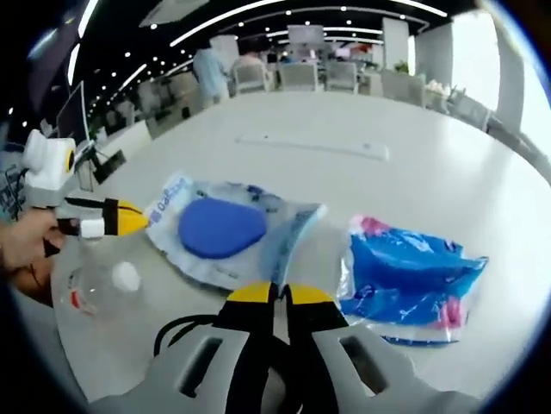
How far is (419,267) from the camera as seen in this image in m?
0.093

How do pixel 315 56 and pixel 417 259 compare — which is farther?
pixel 315 56

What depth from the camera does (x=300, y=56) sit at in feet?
7.458

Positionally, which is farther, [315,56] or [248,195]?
[315,56]

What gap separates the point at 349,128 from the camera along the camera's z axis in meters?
0.353

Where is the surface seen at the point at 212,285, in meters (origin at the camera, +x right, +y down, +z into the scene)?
(-0.054, 0.066, 0.131)

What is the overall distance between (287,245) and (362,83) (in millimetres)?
2999

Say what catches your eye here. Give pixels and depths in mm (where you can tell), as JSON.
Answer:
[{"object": "clear plastic bottle", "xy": [103, 285]}, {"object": "long white bar", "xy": [314, 147], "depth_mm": 303}]

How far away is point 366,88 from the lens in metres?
2.152

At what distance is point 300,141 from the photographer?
0.324 metres

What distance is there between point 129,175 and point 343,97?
78.4 centimetres

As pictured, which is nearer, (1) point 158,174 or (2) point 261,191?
(2) point 261,191

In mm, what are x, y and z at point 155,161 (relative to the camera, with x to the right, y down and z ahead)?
(-317, -108, 385)

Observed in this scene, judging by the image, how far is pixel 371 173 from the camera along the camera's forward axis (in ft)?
0.755

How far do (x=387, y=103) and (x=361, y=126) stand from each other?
37.5 centimetres

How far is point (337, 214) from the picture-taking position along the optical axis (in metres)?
0.187

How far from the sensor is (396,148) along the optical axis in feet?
0.908

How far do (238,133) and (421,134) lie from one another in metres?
0.450
